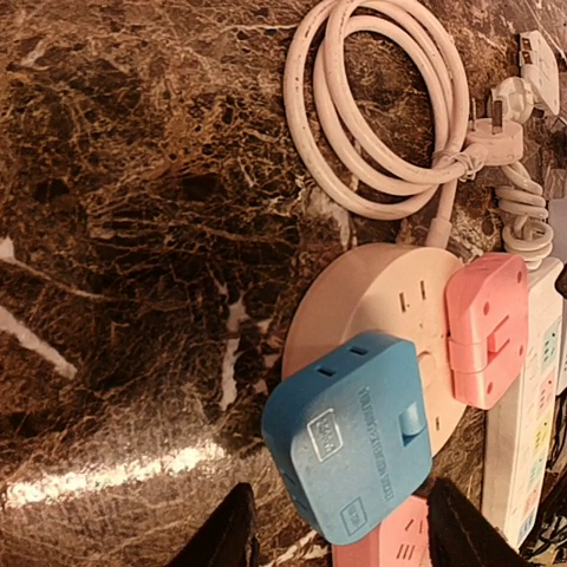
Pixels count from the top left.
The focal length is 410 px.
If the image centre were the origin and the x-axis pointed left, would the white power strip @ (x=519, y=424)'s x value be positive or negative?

Negative.

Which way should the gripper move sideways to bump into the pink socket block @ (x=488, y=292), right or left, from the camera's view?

Right.

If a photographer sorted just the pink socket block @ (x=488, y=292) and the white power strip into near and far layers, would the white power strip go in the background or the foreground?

The background.

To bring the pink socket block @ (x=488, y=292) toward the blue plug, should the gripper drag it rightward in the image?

No.

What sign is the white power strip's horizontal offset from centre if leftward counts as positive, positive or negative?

Negative.

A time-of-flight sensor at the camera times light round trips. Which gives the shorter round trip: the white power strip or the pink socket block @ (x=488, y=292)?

The pink socket block.

